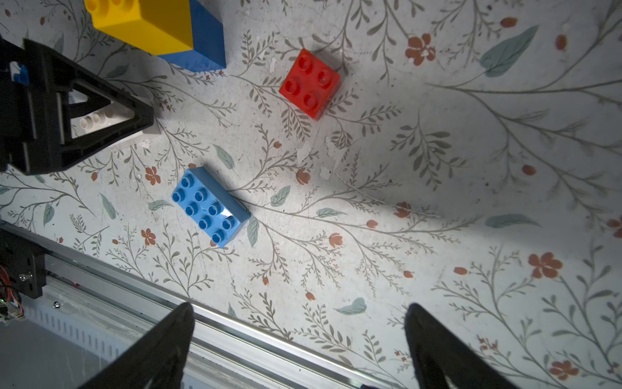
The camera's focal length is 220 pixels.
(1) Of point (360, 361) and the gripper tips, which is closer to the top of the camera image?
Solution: The gripper tips are closer to the top edge than point (360, 361).
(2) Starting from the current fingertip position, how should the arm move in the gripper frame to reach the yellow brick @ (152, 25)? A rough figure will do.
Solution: Head 8 cm to the left, 11 cm up and 8 cm forward.
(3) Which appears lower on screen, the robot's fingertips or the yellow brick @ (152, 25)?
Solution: In the image, the robot's fingertips appear lower than the yellow brick @ (152, 25).
